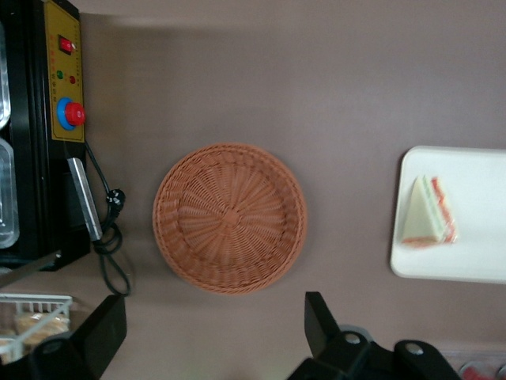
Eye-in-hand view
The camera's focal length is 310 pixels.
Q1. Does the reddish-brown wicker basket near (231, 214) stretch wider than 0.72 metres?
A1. No

